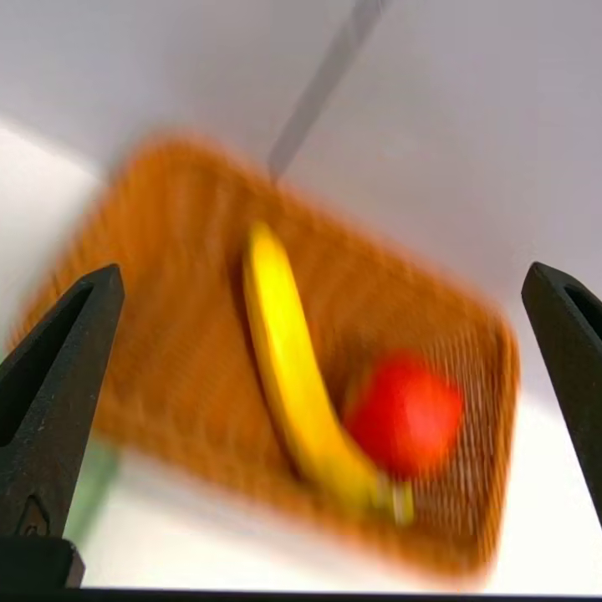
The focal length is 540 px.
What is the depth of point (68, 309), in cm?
10.3
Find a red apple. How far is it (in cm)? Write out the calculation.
Location: (405, 408)
Opposite edges: (364, 382), (450, 453)
Size in pixels = √((450 - 364)² + (453 - 382)²) = 112 px
Actual size ≈ 6.5 cm
Depth = focal length · actual size / size in pixels = 540 · 6.5 / 112 = 31.3 cm
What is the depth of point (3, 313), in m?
0.345
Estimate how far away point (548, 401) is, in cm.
48.0
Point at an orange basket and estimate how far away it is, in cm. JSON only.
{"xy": [182, 412], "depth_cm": 35.1}
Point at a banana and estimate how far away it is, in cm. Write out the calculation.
Location: (334, 465)
Opposite edges: (243, 267), (370, 510)
Size in pixels = √((370 - 243)² + (510 - 267)²) = 274 px
Actual size ≈ 17.1 cm
Depth = focal length · actual size / size in pixels = 540 · 17.1 / 274 = 33.7 cm
